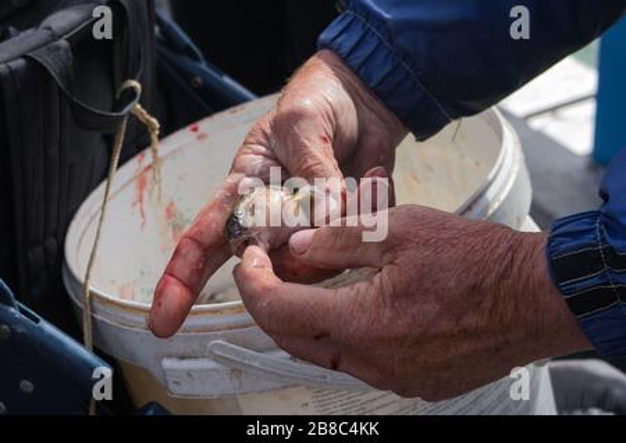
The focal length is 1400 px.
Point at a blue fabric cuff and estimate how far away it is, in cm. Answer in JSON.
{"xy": [384, 74], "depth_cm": 87.9}
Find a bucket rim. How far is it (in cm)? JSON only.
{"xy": [180, 145], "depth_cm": 97.6}
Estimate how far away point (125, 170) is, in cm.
94.7
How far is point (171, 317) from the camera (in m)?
0.782
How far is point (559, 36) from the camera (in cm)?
86.8
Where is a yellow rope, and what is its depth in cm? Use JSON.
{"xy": [105, 203], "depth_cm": 87.5}
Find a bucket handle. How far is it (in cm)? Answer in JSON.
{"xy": [281, 367], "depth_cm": 80.4}
